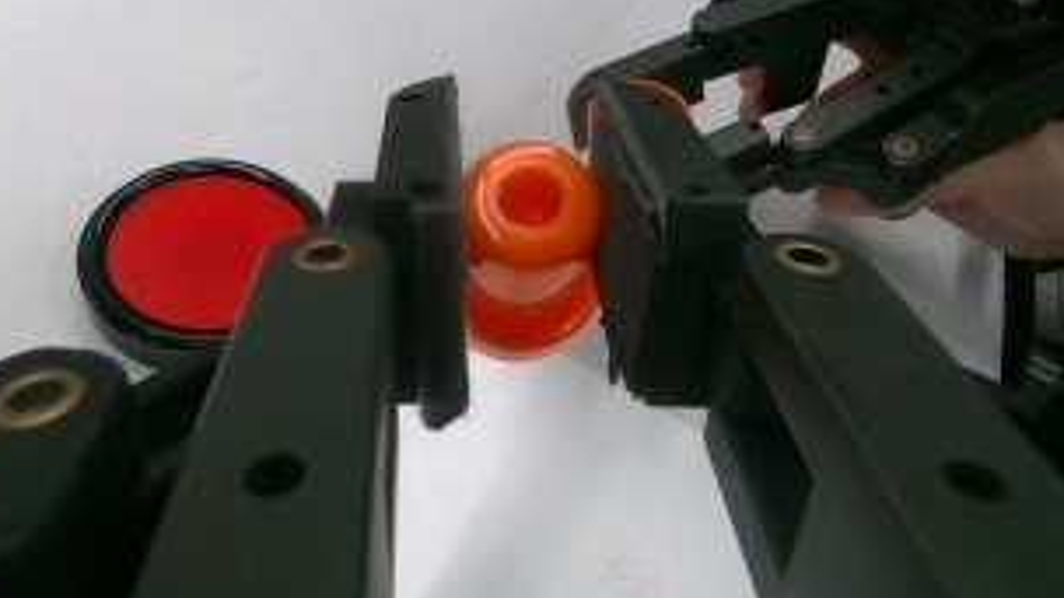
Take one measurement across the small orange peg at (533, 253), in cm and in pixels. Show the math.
True size ~ 3.1 cm
Edge pixels: (533, 141), (533, 358)
Size in pixels = 358 - 141 = 217 px
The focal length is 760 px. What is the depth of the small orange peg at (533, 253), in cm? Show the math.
Depth = focal length * true size / size in pixels = 760 * 3.1 / 217 = 10.9 cm
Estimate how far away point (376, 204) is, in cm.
8.2
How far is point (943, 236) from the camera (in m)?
0.321
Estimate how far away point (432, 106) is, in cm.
10.2
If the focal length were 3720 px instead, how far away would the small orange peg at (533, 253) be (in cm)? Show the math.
Depth = focal length * true size / size in pixels = 3720 * 3.1 / 217 = 53.1 cm
